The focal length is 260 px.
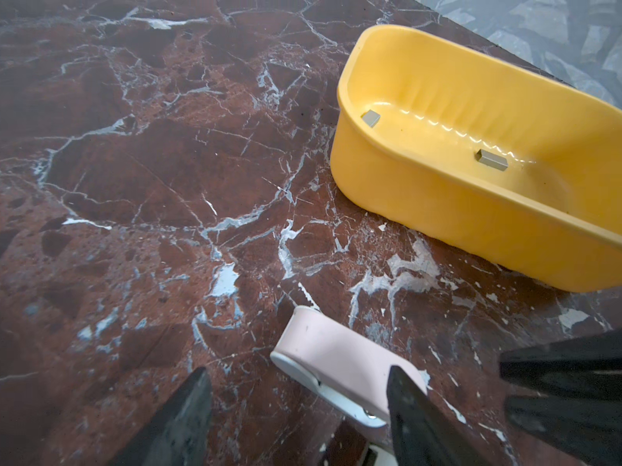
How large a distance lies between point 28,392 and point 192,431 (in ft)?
0.315

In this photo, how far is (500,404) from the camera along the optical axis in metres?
0.155

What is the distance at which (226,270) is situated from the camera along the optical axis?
0.159m

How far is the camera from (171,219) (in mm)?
168

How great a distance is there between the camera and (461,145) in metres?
0.264

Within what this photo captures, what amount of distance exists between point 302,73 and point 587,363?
29.9 cm

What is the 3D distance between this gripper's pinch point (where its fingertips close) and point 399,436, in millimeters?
36

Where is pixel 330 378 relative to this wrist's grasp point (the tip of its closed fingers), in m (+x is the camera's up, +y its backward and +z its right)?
(-0.006, -0.016, 0.013)

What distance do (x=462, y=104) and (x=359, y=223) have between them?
16.4 cm

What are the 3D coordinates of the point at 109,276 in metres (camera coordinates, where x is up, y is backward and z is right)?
(-0.023, -0.142, -0.114)

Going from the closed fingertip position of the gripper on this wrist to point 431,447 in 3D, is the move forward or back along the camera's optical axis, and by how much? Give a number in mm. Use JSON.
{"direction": "back", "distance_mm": 30}

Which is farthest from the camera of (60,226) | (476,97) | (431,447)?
(476,97)

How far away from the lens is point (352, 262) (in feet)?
0.590

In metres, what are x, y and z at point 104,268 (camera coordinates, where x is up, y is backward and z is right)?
(-0.019, -0.144, -0.118)

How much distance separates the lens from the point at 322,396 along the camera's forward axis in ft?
0.433

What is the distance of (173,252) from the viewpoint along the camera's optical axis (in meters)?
0.157

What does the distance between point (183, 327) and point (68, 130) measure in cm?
17.0

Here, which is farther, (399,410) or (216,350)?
(216,350)

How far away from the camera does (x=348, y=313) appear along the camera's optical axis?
16.2 centimetres

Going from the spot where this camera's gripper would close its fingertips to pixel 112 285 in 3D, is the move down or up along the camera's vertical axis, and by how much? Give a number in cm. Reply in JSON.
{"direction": "up", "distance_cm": 2.3}

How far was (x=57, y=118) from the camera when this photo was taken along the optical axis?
188 mm

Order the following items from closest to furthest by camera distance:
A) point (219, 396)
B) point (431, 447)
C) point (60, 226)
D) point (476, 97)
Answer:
point (431, 447), point (219, 396), point (60, 226), point (476, 97)

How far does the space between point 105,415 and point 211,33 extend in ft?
1.111

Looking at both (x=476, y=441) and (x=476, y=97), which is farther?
(x=476, y=97)

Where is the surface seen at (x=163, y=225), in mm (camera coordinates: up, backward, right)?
(4, -164, -95)

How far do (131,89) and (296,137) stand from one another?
149 mm

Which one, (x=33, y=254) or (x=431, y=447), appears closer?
(x=431, y=447)
